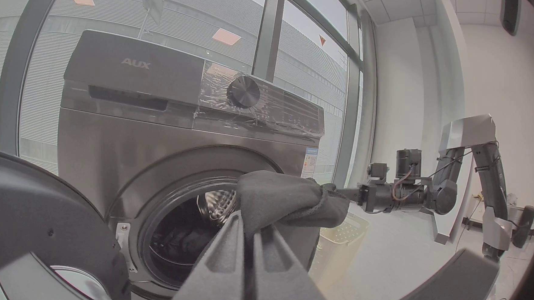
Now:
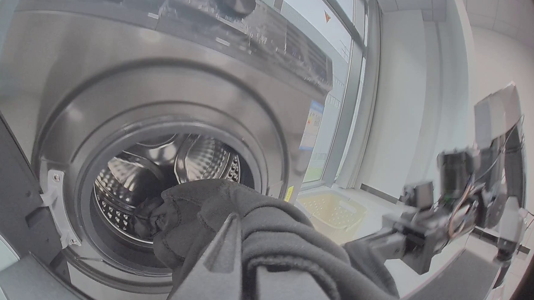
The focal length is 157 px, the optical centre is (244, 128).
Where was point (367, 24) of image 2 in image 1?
[362, 38]
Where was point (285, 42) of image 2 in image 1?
[283, 113]
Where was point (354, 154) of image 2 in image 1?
[360, 167]
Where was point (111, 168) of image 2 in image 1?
hidden
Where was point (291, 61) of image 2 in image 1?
[288, 126]
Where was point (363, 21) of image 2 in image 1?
[357, 36]
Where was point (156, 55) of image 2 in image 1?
[194, 145]
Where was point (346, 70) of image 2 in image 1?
[345, 87]
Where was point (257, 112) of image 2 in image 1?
[264, 168]
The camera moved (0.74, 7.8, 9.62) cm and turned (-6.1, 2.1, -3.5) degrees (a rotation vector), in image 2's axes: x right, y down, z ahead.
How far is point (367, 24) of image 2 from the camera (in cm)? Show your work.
In image 1: (362, 38)
Lens distortion: too large to triangulate
Estimated depth ~ 164.6 cm
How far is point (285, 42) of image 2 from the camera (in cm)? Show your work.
In image 1: (283, 113)
Lens distortion: too large to triangulate
Estimated depth ~ 23.7 cm
